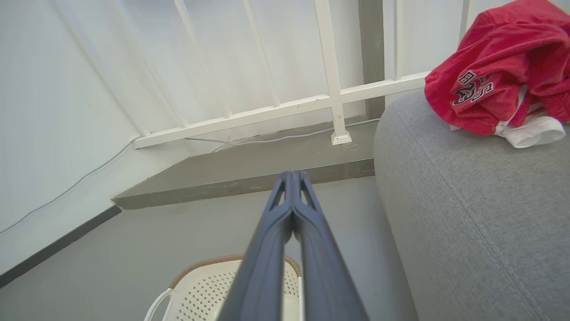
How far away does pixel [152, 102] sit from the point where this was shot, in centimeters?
93.3 centimeters
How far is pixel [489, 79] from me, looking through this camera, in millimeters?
224 millimeters
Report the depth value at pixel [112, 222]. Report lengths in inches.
37.1 inches
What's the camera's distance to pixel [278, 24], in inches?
33.8 inches
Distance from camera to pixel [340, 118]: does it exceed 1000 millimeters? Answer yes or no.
No
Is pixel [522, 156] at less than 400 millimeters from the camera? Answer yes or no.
Yes
